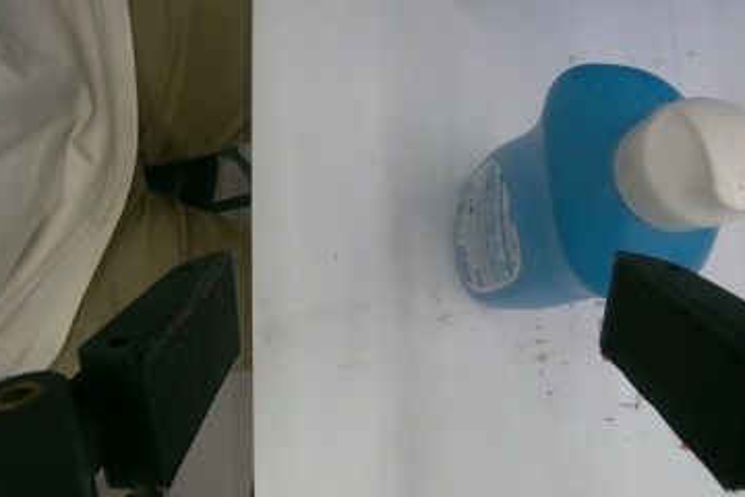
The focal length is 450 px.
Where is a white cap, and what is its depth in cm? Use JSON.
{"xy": [696, 162], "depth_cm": 10.1}
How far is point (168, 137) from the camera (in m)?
0.434
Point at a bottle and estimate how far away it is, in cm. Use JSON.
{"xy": [642, 164], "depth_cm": 11.0}
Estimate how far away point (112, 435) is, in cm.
6.4
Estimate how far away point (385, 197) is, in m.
0.298
